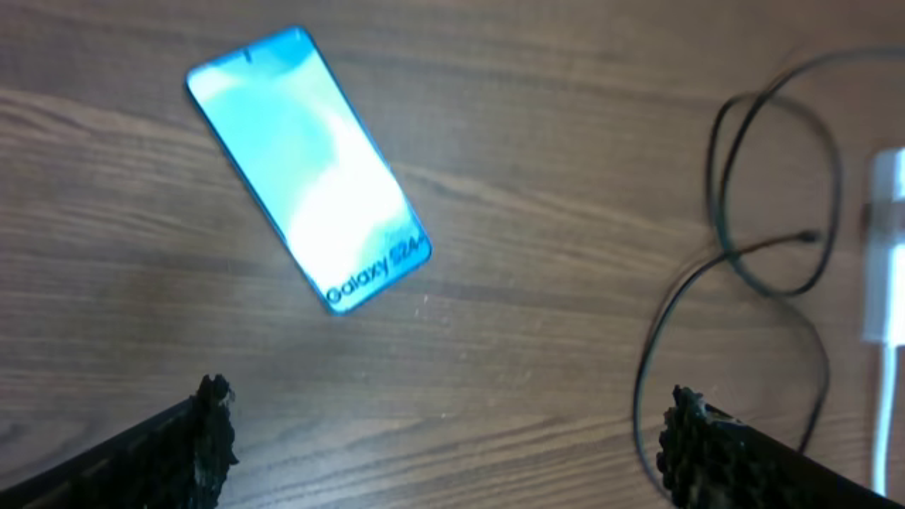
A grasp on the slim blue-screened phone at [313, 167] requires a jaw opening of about 7.4 cm.
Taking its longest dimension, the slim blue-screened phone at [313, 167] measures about 15.7 cm.
